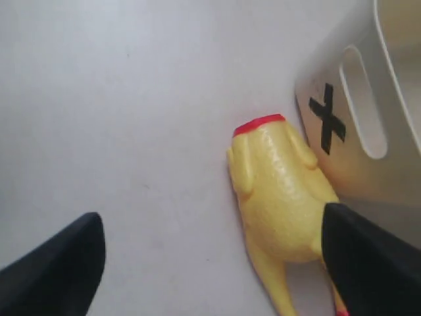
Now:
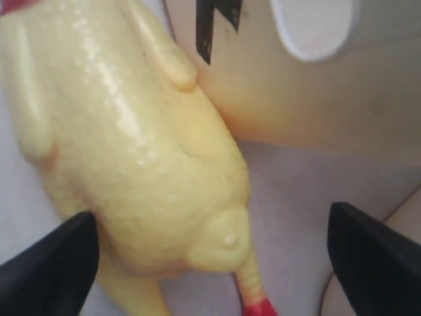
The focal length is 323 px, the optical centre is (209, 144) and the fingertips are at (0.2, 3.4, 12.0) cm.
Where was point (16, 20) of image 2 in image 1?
[244, 136]
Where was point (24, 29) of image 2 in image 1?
[246, 141]
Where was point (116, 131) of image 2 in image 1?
[282, 184]
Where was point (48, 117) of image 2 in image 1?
[253, 176]
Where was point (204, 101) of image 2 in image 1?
[321, 174]
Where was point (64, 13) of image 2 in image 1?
[264, 135]
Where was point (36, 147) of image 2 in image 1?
[246, 188]
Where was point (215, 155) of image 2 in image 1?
[327, 199]
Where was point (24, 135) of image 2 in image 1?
[241, 182]
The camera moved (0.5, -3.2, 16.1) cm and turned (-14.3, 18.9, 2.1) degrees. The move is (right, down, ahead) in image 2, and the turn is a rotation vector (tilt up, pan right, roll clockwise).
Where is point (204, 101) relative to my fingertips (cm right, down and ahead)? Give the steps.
Match in image 1: (321, 174)
Lens distortion: small, but the point shifts too little to triangulate reliably
Depth ≈ 13.7 cm
Right of the camera = (x - centre x) × depth / focal length = (204 - 209) × 13.7 / 323 = -0.2 cm
Down from the camera = (y - centre y) × depth / focal length = (101 - 144) × 13.7 / 323 = -1.8 cm
Offset = (right, down, depth) - fingertips = (-0.2, -1.8, 13.7) - (0.2, 3.4, 12.0) = (-0.4, -5.2, 1.7) cm
Would closing now pinch that exact spot? no
